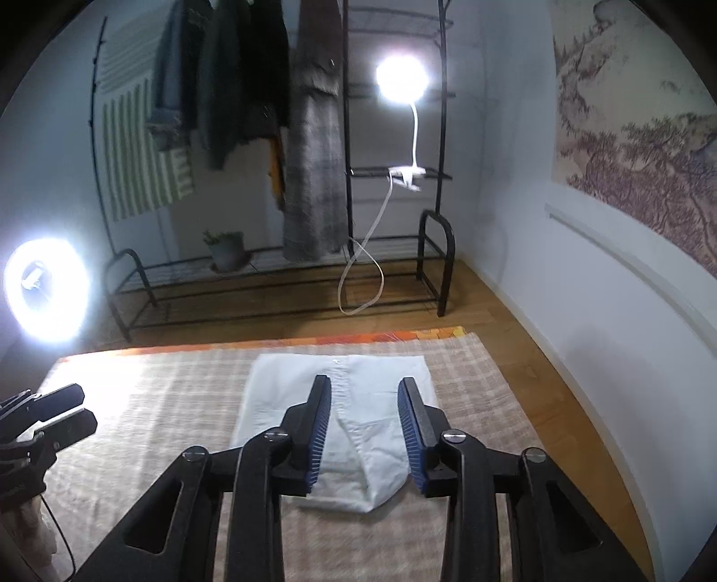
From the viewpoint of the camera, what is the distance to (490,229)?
1184 millimetres

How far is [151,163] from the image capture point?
0.661m

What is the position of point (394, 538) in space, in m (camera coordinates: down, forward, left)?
(0.241, 0.215, -0.037)

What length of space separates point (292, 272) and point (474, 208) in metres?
0.987

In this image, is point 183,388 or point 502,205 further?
point 502,205

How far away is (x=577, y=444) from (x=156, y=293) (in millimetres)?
1853

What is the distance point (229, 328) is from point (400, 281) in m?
0.769

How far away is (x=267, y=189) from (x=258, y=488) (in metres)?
1.300

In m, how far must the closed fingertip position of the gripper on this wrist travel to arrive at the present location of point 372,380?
0.284

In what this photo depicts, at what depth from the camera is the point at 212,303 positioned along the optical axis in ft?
3.639

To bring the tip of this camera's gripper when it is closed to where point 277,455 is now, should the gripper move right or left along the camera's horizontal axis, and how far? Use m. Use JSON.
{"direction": "left", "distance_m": 0.025}

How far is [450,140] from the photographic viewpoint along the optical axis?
107.2 centimetres

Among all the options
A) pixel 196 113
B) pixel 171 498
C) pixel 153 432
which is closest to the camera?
pixel 171 498

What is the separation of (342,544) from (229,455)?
24.5 centimetres

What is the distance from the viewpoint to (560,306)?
2.523 ft

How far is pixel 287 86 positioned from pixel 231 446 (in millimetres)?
774

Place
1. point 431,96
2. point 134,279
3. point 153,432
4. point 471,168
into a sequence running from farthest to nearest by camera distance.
point 471,168, point 134,279, point 431,96, point 153,432

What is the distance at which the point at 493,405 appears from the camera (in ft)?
1.180

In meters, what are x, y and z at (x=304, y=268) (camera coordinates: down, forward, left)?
(-0.202, 1.335, 0.268)

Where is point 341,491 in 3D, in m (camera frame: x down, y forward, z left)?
(0.205, 0.263, 0.020)

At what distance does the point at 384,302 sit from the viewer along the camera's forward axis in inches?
44.40

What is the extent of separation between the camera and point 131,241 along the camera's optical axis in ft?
3.595

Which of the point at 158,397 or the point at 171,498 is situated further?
the point at 158,397

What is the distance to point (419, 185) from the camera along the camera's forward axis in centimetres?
121.2

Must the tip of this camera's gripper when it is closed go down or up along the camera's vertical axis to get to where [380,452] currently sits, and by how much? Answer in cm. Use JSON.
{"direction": "down", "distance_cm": 13.9}

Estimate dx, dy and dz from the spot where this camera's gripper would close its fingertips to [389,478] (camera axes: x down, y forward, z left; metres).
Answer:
(0.160, 0.149, -0.034)
